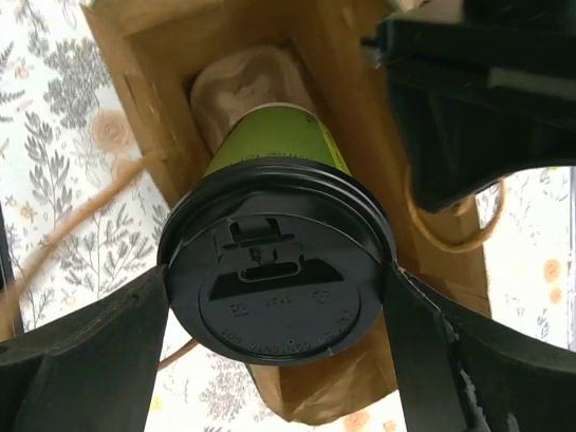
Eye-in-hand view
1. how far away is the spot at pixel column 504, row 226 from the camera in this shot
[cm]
The spot at pixel column 504, row 226 sits about 57 centimetres away.
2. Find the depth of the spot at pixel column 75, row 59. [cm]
The camera is 39 centimetres from the spot at pixel column 75, row 59.
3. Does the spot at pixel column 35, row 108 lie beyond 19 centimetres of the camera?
Yes
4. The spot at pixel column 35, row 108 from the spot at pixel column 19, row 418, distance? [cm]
Approximately 40 centimetres.
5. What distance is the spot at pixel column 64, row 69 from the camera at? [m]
Its depth is about 0.39 metres.
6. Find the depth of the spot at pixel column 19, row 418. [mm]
Roughly 61 millimetres from the viewpoint.
